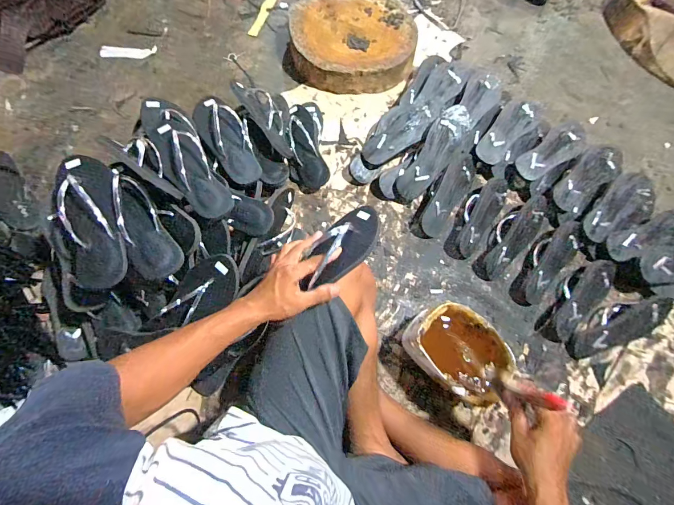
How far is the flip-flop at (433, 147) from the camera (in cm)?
82.9
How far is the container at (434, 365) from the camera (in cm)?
69.4
